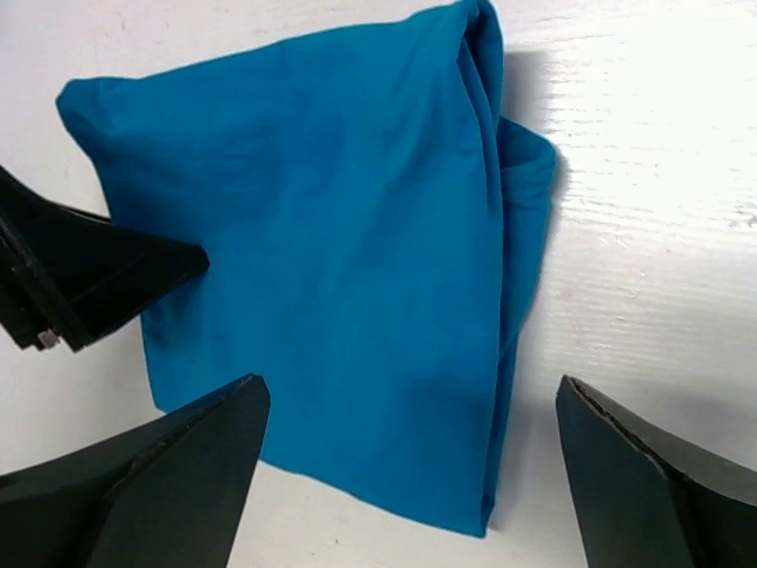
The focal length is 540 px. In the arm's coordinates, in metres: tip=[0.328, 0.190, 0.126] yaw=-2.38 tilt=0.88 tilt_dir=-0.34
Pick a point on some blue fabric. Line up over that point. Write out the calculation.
Blue fabric: pixel (348, 177)
Spot straight below the gripper: (538, 340)
Error right in the image ~ -0.087 m
Error up in the image ~ 0.074 m
Image right, in the arm's axes = (cos(yaw), sin(yaw)) = (cos(-2.38), sin(-2.38)) = (-0.724, -0.690)
Image up, in the arm's axes = (-sin(yaw), cos(yaw)) = (0.690, -0.724)
Move = error right * image right + error up * image up = -0.087 * (-0.724, -0.690) + 0.074 * (0.690, -0.724) = (0.114, 0.006) m
Goal = tip + move = (0.328, 0.190) + (0.114, 0.006) = (0.442, 0.196) m
Length of the move = sqrt(0.114**2 + 0.006**2) = 0.114 m
Lined up before moving (within 0.02 m)? 0.114 >= 0.02, so no
